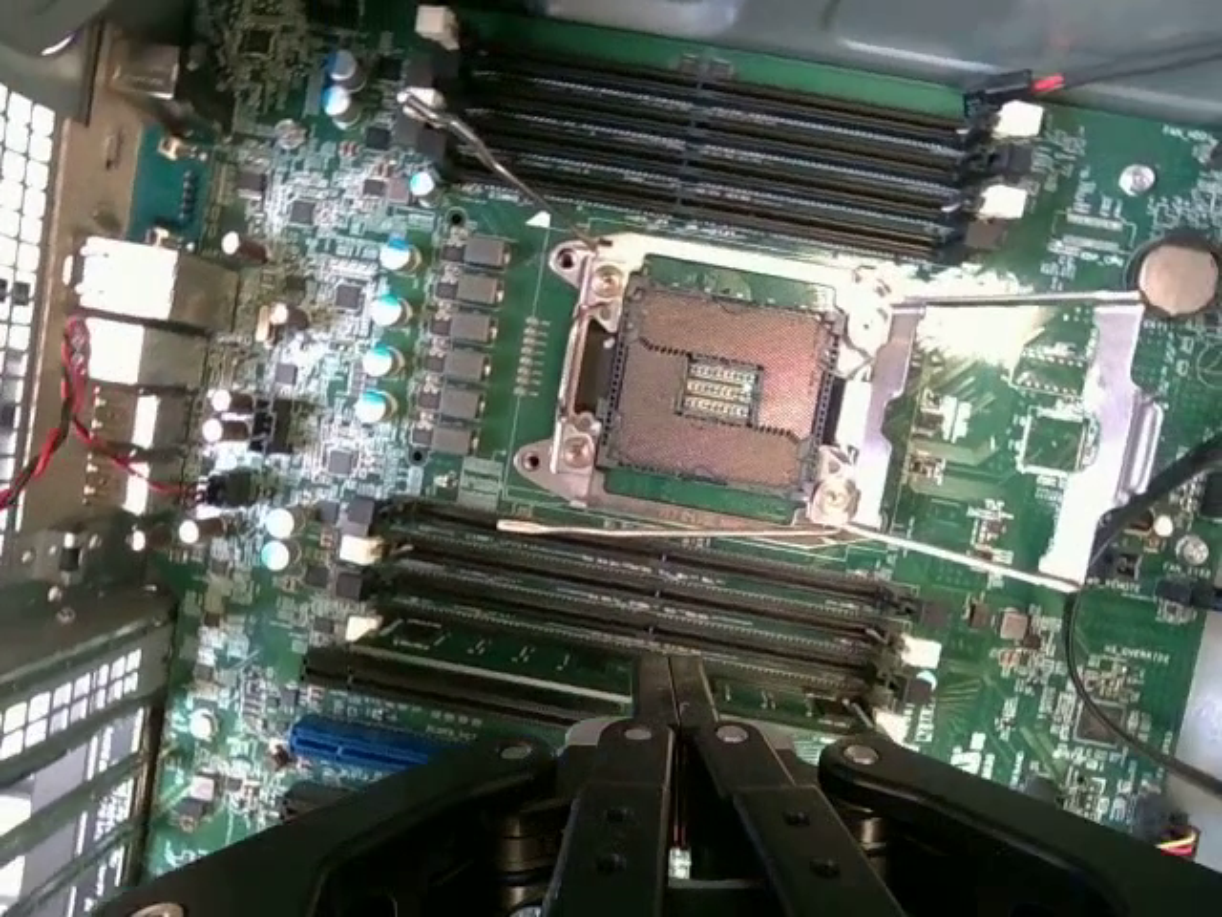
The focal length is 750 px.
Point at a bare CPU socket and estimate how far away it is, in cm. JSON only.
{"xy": [716, 383], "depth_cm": 20.6}
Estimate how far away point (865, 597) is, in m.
0.20
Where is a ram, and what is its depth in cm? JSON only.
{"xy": [480, 673], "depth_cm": 19.9}
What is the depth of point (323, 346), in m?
0.21
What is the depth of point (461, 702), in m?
0.21
